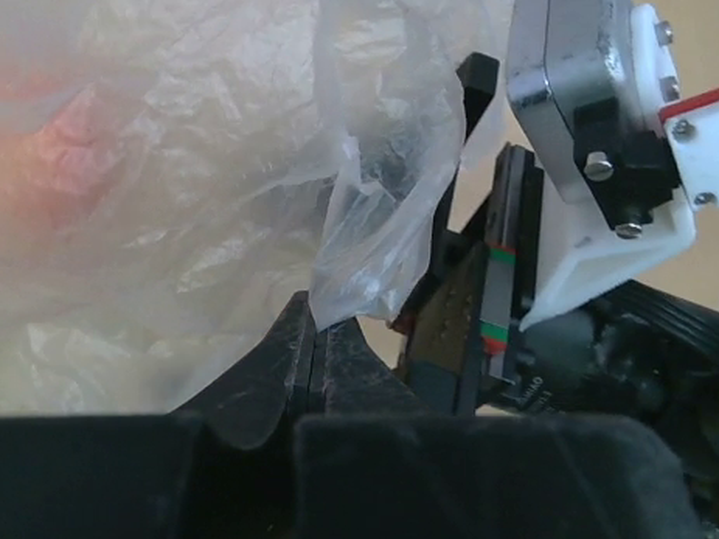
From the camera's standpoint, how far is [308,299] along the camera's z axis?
13.6 cm

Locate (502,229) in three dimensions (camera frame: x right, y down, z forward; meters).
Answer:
(0.041, -0.012, 0.174)

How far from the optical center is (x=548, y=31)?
132 mm

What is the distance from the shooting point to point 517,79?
12.8 cm

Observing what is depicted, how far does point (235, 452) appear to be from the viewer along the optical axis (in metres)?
0.043

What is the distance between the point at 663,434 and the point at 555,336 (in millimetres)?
42

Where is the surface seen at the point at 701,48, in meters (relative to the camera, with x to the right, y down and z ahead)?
(0.292, -0.188, 0.511)

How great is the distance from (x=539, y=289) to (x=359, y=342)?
0.231 feet

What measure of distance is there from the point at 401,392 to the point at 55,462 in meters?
0.059

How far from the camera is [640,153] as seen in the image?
12.3 centimetres

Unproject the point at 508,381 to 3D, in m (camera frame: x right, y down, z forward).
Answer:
(0.038, 0.028, 0.156)

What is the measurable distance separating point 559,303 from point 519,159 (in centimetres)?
5.5

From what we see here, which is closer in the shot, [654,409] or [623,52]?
[623,52]

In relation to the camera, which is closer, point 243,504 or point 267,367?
point 243,504

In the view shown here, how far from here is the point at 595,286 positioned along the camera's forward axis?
0.494ft

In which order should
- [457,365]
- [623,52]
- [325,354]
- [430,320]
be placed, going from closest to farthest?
1. [325,354]
2. [623,52]
3. [457,365]
4. [430,320]

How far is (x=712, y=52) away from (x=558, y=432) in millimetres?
597

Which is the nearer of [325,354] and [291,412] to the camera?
[291,412]

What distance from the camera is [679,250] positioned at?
0.444ft

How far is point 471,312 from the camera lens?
0.154 metres

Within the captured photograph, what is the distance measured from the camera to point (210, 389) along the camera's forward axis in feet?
0.290

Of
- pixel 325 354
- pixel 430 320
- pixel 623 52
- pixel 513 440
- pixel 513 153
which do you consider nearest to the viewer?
pixel 513 440

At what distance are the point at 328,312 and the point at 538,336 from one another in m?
0.086
